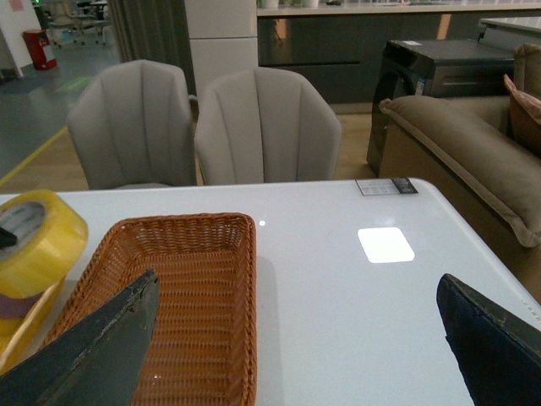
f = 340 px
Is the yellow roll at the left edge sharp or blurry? Somewhat blurry
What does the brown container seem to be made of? It seems to be made of woven wicker or a wicker-like material.
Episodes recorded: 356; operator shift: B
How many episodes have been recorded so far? 356 episodes
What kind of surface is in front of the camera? A white tabletop
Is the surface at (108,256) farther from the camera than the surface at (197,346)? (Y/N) Y
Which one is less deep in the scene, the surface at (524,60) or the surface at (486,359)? The surface at (486,359)
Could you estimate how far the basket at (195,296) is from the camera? Approx. 51.1 centimeters
